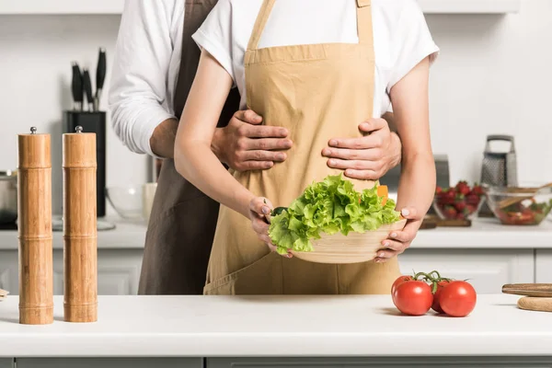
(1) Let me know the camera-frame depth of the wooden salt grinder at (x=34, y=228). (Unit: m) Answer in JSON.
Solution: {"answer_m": 2.23}
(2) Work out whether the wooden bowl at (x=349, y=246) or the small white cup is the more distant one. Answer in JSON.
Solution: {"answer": "small white cup"}
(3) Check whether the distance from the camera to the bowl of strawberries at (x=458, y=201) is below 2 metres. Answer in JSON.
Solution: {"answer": false}
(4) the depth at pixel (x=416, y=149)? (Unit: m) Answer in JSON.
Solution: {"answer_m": 2.60}
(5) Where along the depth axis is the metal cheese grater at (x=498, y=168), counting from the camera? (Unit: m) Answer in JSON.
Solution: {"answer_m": 3.92}
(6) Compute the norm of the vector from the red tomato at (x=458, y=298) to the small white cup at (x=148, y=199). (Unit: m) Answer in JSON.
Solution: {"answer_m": 1.65}
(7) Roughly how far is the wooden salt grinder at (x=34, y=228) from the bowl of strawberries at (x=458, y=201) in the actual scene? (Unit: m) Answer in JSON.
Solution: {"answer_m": 1.69}
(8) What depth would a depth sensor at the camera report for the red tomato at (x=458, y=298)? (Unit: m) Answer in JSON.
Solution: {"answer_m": 2.27}
